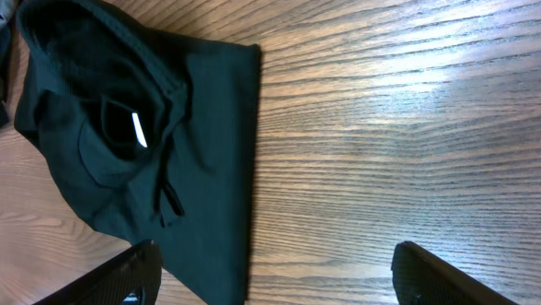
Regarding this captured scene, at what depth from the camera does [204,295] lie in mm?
274

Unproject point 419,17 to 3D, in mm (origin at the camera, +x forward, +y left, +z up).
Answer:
(154, -79, 71)

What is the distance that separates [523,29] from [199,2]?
20.6 centimetres

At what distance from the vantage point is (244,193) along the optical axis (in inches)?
8.92

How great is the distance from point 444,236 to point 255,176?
0.438 feet

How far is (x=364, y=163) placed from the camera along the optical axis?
187 mm

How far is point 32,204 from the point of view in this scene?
50.4 centimetres

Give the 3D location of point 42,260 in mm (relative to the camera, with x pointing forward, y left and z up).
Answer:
(530, 399, -189)

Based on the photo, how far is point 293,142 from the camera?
0.691 feet

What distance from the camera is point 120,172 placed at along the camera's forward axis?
0.850 feet

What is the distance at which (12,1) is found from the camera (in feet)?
1.204

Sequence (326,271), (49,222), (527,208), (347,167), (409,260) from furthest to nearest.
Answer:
1. (49,222)
2. (326,271)
3. (347,167)
4. (527,208)
5. (409,260)

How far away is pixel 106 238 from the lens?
1.274 feet

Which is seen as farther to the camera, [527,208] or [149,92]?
[149,92]

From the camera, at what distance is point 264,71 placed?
211 millimetres

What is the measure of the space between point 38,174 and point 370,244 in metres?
0.506

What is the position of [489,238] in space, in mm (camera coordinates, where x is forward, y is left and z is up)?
(158, -118, -46)

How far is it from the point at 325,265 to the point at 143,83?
0.190m

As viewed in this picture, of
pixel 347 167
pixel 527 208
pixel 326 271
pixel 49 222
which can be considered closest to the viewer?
pixel 527 208

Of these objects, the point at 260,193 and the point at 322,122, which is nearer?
the point at 322,122

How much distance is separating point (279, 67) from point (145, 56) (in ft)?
0.294

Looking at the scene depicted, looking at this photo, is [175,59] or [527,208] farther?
[175,59]

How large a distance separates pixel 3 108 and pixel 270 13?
0.501 m
